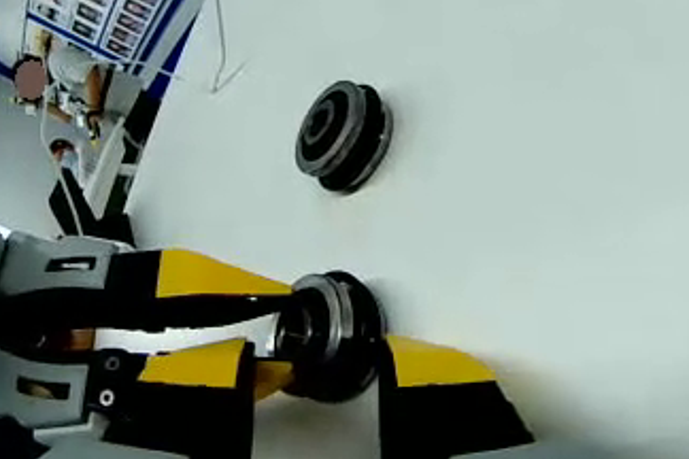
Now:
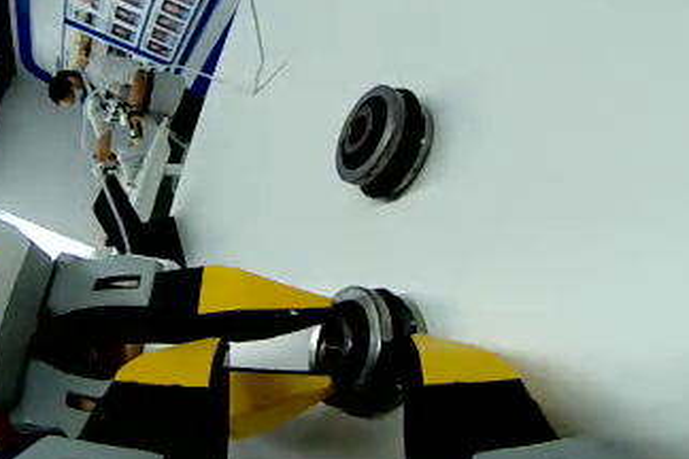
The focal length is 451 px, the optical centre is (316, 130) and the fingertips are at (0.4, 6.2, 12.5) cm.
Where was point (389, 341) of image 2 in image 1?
[350, 332]
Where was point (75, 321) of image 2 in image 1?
[27, 303]
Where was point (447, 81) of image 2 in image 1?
[409, 78]
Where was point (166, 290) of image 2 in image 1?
[122, 272]
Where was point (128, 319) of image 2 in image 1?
[82, 302]
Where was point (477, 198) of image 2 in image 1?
[436, 190]
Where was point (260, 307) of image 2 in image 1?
[219, 291]
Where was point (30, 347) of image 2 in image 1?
out of view
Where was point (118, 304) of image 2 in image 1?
[71, 286]
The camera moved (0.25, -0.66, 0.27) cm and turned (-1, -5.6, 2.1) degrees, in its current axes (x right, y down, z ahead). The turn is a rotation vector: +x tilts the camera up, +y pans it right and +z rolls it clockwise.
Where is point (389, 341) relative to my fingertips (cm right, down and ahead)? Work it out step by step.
Match in image 1: (350, 332)
Lens distortion: too large to triangulate
Estimated depth ≈ 11.8 cm
Right of the camera ≈ 2.1 cm
Down from the camera ≈ 6.1 cm
From the fingertips = (right, down, depth) - fingertips = (2.1, 6.1, 11.8) - (0.4, 6.2, 12.5) = (1.7, -0.1, -0.7) cm
Between the fingers? yes
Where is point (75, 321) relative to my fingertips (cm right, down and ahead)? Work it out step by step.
Match in image 1: (27, 303)
Lens distortion: too large to triangulate
Estimated depth ≈ 15.0 cm
Right of the camera ≈ -9.6 cm
Down from the camera ≈ 7.7 cm
From the fingertips = (right, down, depth) - fingertips = (-9.6, 7.7, 15.0) - (0.4, 6.2, 12.5) = (-10.0, 1.5, 2.5) cm
Between the fingers? no
